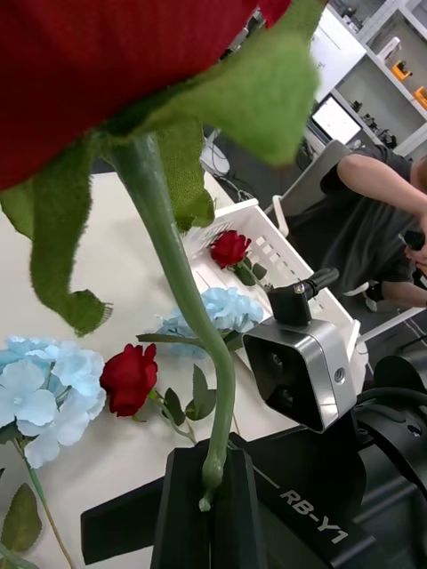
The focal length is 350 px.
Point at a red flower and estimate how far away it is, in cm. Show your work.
Position in the image: (128, 380)
Endpoints: (128, 344), (128, 415)
Size in the image = 415 − 344 = 71 px
Real size ≈ 8.4 cm
Distance from the camera = focal length × real size / size in the image = 350 × 8.4 / 71 = 41.4 cm
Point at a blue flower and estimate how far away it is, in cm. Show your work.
Position in the image: (20, 388)
Endpoints: (28, 362), (28, 420)
Size in the image = 420 − 362 = 58 px
Real size ≈ 4.6 cm
Distance from the camera = focal length × real size / size in the image = 350 × 4.6 / 58 = 27.8 cm
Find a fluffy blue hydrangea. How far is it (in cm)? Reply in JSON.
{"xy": [224, 308], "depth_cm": 48.7}
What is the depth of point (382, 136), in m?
3.669
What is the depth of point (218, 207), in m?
0.902
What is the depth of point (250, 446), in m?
0.176
